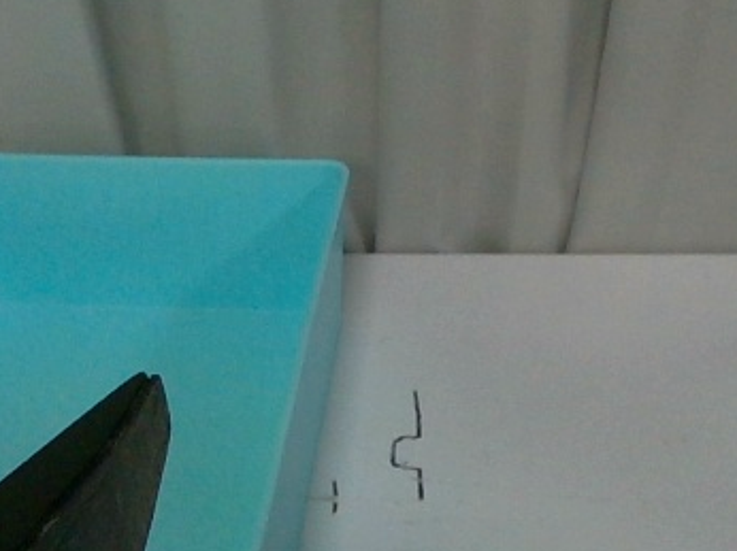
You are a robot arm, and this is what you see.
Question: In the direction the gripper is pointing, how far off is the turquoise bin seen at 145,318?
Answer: 326 mm

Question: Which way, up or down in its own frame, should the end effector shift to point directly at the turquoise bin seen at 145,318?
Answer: down

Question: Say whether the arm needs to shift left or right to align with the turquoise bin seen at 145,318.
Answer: left

